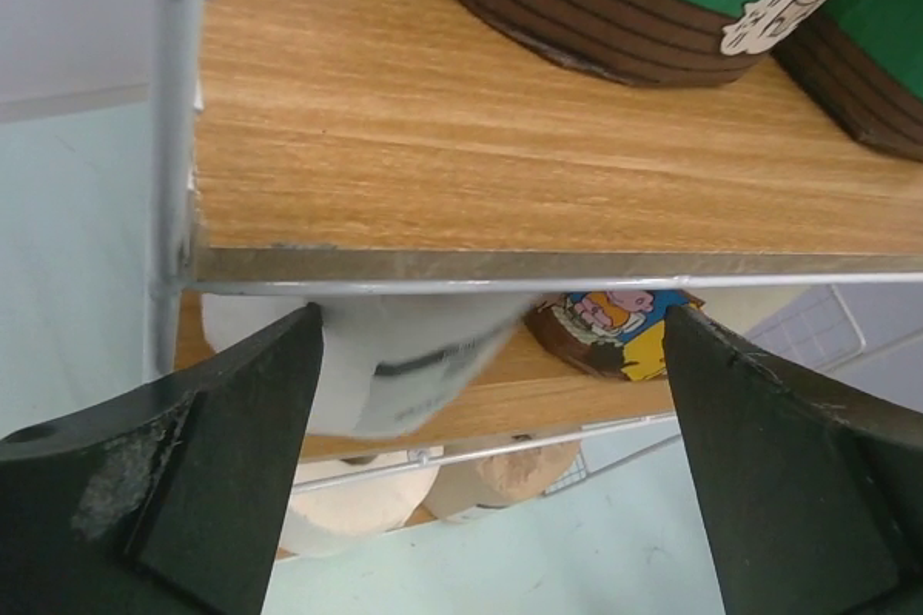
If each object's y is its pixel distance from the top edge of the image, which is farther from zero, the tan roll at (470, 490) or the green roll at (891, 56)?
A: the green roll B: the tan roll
B
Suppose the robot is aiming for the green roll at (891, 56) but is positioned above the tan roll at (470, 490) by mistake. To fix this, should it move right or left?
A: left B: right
B
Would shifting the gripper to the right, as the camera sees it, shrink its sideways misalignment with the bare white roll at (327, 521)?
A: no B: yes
A
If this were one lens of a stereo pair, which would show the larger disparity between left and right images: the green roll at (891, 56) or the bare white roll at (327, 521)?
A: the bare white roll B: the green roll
B
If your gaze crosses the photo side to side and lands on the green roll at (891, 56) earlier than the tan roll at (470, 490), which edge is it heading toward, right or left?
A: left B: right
A
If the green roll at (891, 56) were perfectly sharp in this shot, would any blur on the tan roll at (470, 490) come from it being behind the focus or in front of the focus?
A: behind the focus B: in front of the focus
A
